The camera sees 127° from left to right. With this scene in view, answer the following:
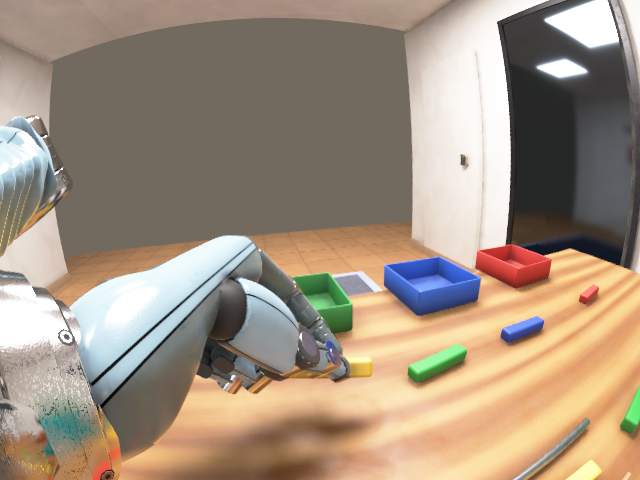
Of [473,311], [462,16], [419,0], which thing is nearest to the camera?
[473,311]

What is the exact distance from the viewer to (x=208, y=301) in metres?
0.088

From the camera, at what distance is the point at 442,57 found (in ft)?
7.593

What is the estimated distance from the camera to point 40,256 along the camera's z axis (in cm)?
208.0

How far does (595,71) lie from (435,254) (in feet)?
7.641

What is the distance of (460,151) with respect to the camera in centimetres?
230.4

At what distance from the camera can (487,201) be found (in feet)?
7.040

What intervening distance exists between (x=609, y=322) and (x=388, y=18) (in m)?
3.414

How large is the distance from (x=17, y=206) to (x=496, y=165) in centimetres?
253.5

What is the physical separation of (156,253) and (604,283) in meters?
4.300

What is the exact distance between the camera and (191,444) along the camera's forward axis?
152 mm

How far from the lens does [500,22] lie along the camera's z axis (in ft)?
4.746

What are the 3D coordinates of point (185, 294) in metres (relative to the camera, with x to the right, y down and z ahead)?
(-0.039, 0.016, 0.077)

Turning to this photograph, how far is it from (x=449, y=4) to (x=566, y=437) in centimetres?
323.9

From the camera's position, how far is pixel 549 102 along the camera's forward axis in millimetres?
1295

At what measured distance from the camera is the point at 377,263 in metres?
2.911

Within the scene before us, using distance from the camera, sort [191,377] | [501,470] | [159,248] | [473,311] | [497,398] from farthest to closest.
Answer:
[159,248]
[473,311]
[497,398]
[501,470]
[191,377]

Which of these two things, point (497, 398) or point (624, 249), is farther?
point (624, 249)

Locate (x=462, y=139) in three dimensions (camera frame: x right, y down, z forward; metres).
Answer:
(1.269, -0.895, 2.246)

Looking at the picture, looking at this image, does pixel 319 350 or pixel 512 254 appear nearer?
pixel 319 350

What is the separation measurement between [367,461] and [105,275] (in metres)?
3.677

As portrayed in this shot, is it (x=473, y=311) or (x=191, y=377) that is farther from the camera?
(x=473, y=311)

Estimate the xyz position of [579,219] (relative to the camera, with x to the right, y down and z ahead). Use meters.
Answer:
(1.570, -0.124, 1.243)
